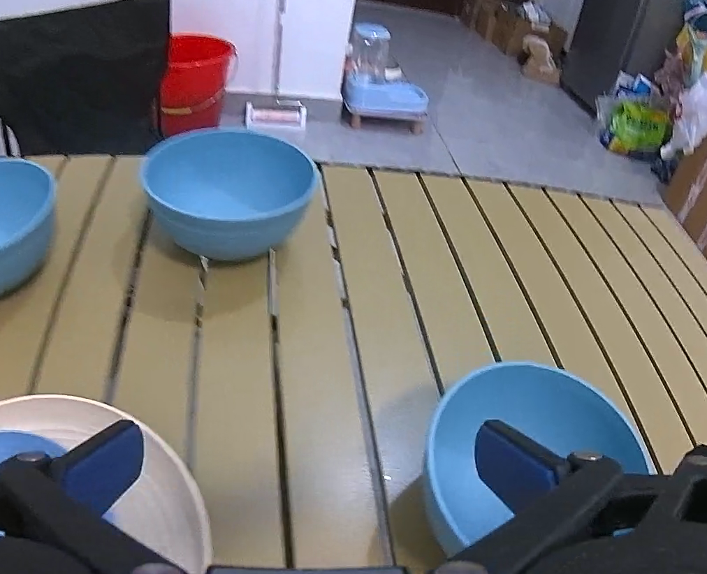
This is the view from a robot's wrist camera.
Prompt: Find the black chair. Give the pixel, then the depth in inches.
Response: x=76, y=76, 30.9 inches

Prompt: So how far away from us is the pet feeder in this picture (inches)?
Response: ~68.1 inches

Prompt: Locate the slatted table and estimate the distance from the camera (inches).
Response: x=314, y=334, 15.6 inches

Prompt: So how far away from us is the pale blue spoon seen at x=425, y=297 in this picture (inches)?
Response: This image doesn't seem to have a pale blue spoon in it.

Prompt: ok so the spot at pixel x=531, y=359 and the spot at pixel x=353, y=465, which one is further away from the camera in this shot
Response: The spot at pixel x=531, y=359

